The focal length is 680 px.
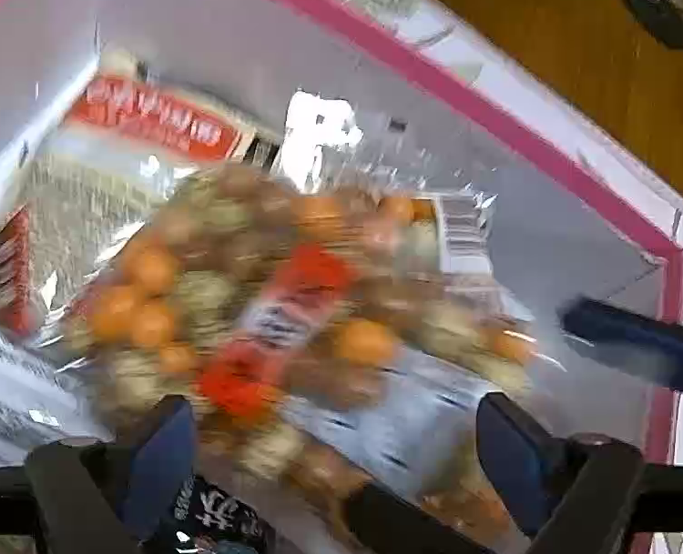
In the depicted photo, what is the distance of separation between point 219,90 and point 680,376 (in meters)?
0.227

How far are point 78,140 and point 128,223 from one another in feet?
0.149

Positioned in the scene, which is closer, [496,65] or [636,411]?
[636,411]

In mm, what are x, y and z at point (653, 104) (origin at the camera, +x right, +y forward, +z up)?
(679, 1338, 370)

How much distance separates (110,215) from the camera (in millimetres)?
242

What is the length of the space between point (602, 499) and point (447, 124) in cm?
20.9

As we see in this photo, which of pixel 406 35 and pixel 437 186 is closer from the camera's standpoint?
pixel 437 186

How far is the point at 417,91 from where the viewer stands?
263 mm

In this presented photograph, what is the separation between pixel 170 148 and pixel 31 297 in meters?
0.088

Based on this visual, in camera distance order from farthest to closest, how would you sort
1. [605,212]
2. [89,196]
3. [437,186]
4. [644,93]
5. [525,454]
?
[644,93] → [437,186] → [605,212] → [89,196] → [525,454]

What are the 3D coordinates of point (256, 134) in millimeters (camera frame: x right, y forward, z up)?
(-38, 296, 63)

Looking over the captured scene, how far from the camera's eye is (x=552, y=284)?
0.318 meters

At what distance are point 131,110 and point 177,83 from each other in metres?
0.037

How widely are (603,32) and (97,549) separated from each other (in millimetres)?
1546

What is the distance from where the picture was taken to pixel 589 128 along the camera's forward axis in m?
0.474

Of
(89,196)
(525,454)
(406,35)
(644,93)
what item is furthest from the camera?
(644,93)

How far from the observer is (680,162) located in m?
1.298

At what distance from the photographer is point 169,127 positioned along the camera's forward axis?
27.6 centimetres

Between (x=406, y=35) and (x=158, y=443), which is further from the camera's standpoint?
(x=406, y=35)

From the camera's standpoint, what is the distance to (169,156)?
0.876ft

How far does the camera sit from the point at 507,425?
12.3cm

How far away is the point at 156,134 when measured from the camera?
271mm

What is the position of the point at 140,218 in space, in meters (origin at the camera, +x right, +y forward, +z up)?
(-0.075, 0.246, 0.021)
